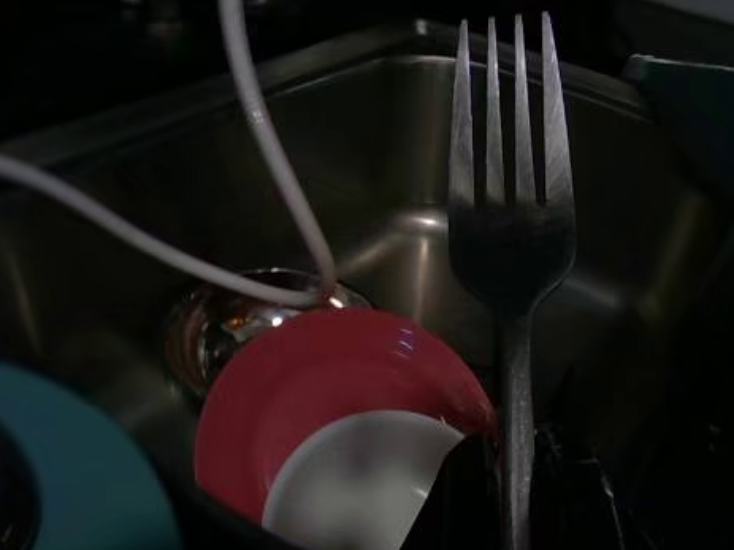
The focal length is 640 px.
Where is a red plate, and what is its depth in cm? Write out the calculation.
Pixel: (319, 370)
Edges: (195, 449), (454, 353)
Size in pixels = √((454 - 195)² + (449 - 353)²) = 276 px
Real size ≈ 18.8 cm
Distance = focal length × real size / size in pixels = 640 × 18.8 / 276 = 43.6 cm
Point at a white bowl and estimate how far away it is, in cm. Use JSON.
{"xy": [346, 496], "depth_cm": 40.5}
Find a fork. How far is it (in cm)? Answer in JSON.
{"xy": [512, 243], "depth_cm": 12.1}
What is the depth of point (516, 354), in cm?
10.7
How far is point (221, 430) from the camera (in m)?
0.405
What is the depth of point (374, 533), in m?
0.395
